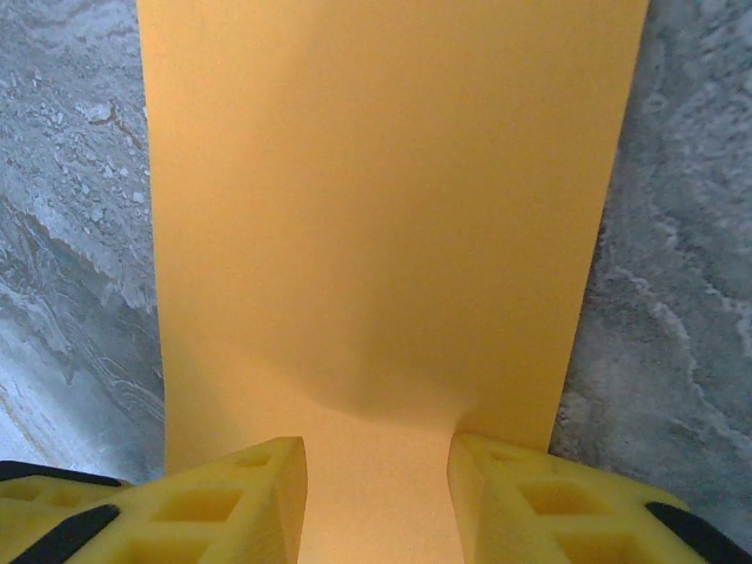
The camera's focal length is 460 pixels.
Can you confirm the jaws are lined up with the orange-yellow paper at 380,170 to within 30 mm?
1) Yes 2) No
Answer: 2) No
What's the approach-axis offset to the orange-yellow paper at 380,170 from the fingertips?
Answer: 1.3 cm
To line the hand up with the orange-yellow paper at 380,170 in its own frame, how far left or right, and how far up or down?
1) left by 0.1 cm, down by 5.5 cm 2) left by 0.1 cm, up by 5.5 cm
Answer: 2) left by 0.1 cm, up by 5.5 cm
